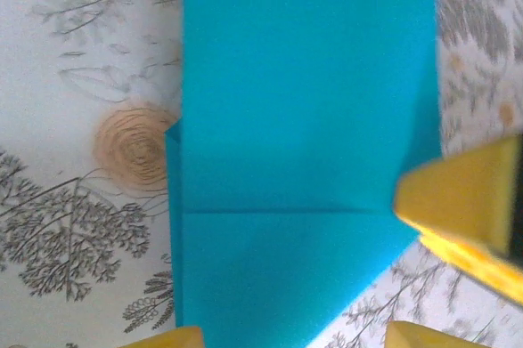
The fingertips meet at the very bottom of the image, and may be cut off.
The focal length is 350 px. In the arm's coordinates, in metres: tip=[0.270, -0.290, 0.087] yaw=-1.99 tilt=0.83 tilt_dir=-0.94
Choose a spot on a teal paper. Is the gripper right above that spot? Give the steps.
Teal paper: at (309, 100)
Where the gripper would land: (248, 331)
Error right in the image ≈ 0.014 m
Error up in the image ≈ 0.083 m
Image right, in the arm's axes = (cos(yaw), sin(yaw)) = (cos(-1.99), sin(-1.99)) = (-0.407, -0.913)
Image up, in the arm's axes = (-sin(yaw), cos(yaw)) = (0.913, -0.407)
Move = error right · image right + error up · image up = 0.014 · (-0.407, -0.913) + 0.083 · (0.913, -0.407) = (0.070, -0.047) m
New position = tip + move = (0.270, -0.290) + (0.070, -0.047) = (0.340, -0.337) m
Length of the move = √(0.070² + (-0.047)²) = 0.084 m
Lined up (within 0.02 m)? 0.084 ≥ 0.02, so no
